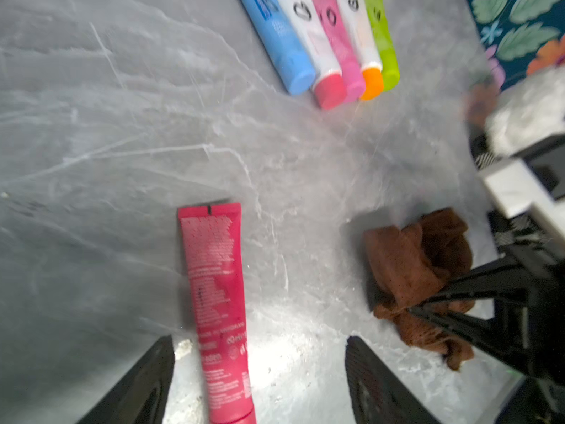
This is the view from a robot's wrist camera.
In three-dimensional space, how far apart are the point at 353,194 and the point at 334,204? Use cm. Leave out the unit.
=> 2.9
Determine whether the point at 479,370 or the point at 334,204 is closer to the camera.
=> point at 334,204
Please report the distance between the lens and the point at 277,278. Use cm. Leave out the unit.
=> 19.3
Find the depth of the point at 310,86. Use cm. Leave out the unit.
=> 24.8
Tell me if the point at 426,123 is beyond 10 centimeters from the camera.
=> Yes
